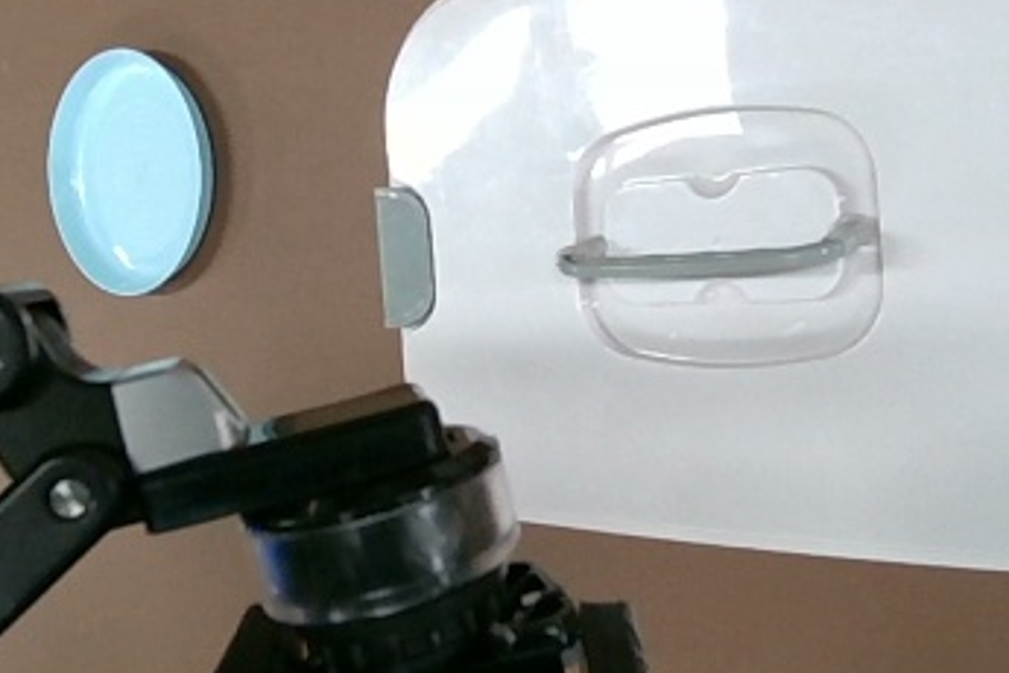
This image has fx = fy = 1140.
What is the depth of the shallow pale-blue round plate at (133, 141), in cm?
85.4
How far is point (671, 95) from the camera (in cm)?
43.9
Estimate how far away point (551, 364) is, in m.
0.478
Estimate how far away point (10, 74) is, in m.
0.954
